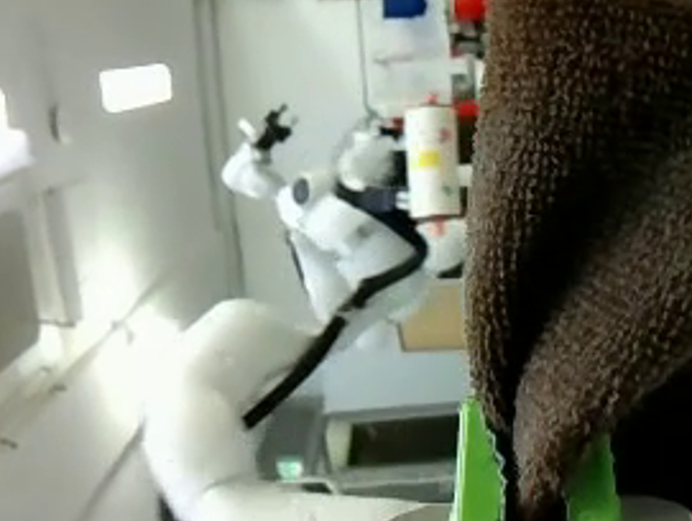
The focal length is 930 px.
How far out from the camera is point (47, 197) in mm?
3380

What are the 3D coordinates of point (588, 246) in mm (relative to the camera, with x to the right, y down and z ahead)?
(34, -2, 127)

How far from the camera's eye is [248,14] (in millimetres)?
5181

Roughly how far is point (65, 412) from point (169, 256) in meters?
1.477

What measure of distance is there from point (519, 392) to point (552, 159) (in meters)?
0.034

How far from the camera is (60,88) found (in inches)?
140.98

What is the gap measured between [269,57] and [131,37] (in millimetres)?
1051

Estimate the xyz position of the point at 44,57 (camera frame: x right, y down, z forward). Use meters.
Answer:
(-1.193, -0.760, 3.465)

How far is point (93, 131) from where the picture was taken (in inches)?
153.42

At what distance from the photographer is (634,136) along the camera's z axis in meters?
0.122

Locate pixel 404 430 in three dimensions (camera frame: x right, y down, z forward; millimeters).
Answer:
(351, 1069, 5808)

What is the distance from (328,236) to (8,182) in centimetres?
232.6

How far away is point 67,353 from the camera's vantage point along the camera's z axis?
11.229 feet

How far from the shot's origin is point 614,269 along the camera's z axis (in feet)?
0.406

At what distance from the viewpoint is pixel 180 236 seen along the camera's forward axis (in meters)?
4.872

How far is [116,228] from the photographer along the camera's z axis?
406.0 centimetres
